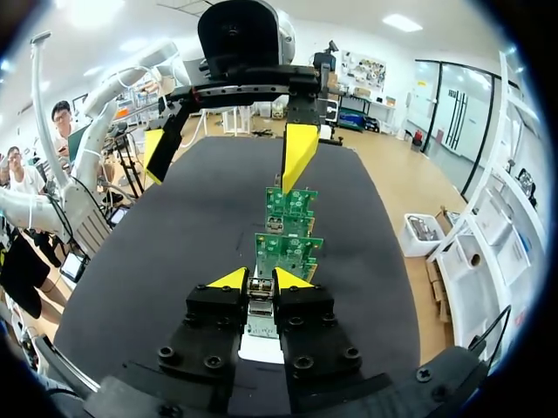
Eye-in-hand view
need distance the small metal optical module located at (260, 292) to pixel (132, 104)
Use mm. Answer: 4231 millimeters
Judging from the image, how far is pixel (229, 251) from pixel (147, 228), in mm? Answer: It's about 210 millimeters.
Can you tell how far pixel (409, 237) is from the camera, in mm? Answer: 1071 millimeters from the camera.
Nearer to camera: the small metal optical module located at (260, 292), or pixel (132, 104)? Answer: The small metal optical module located at (260, 292) is closest.
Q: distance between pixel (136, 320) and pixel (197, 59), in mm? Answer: About 438 millimeters.
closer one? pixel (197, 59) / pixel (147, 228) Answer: Pixel (197, 59) is nearer.
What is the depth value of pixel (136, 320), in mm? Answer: I'd estimate 198 millimeters.
